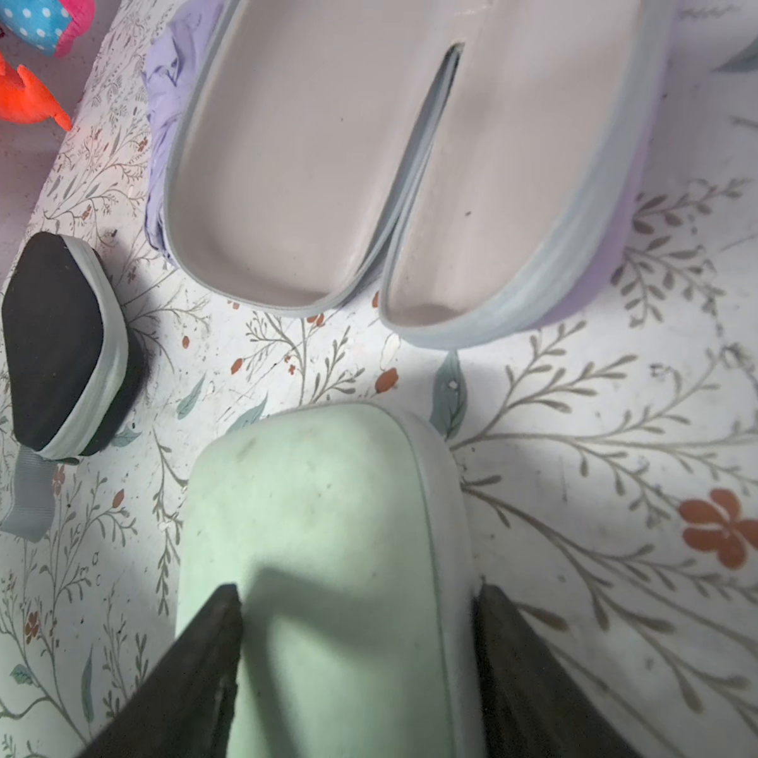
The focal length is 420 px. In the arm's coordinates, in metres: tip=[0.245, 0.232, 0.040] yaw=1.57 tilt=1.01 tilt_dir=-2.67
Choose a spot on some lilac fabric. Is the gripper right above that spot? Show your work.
Lilac fabric: at (175, 56)
Spot straight below the gripper: (360, 612)
Error right in the picture ≈ -0.094 m
Error up in the picture ≈ 0.228 m
Picture right, in the arm's axes = (cos(yaw), sin(yaw)) = (cos(1.57), sin(1.57)) = (0.001, 1.000)
Picture up, in the arm's axes = (-sin(yaw), cos(yaw)) = (-1.000, 0.001)
Move = error right × picture right + error up × picture up = -0.094 × (0.001, 1.000) + 0.228 × (-1.000, 0.001) = (-0.228, -0.094) m
New position = tip + move = (0.245, 0.232) + (-0.228, -0.094) = (0.017, 0.138) m
Distance to move = √((-0.228)² + (-0.094)²) = 0.247 m
Lined up (within 0.02 m)? 0.247 ≥ 0.02, so no
